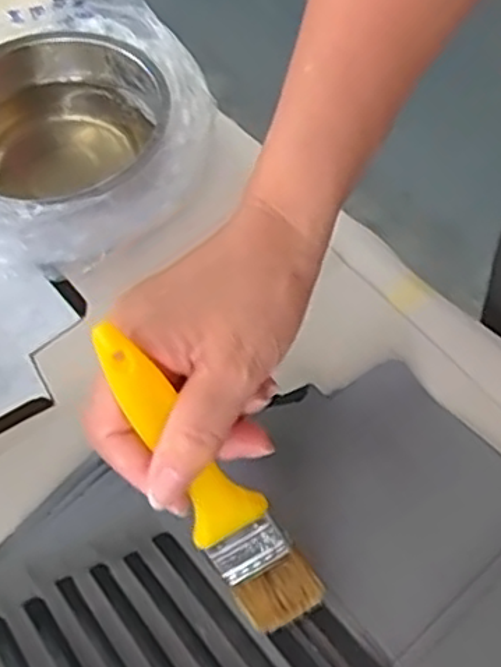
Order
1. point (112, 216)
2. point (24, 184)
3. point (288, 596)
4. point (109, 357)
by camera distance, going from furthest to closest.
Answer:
point (24, 184), point (112, 216), point (288, 596), point (109, 357)

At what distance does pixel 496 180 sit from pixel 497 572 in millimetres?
1099

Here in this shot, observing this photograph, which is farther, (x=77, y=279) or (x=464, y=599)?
(x=77, y=279)

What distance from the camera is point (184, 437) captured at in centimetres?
31.3

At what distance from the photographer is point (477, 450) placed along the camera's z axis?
43.9 cm

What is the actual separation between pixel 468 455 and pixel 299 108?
0.670ft

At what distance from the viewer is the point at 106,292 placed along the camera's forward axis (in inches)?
19.70

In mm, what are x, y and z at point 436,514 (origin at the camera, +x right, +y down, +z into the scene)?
(92, 88, 422)

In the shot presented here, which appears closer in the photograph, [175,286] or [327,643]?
[175,286]

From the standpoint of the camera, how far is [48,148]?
55.1 centimetres

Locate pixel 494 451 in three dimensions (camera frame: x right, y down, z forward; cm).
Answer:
(12.7, 6.0, 43.9)

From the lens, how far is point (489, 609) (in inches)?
15.94

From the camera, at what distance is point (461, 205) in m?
1.40

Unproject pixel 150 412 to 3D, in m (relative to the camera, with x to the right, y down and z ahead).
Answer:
(-0.039, 0.030, 0.320)

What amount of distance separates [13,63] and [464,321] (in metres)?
0.33

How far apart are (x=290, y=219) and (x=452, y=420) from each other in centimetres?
16.6

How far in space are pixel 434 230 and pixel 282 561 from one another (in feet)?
3.61

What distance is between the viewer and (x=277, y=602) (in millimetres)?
388

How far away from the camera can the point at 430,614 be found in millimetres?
402

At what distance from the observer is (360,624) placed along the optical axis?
399 mm

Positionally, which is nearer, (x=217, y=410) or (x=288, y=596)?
(x=217, y=410)

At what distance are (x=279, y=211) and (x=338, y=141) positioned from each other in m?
0.04

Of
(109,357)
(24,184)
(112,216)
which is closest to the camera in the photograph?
(109,357)
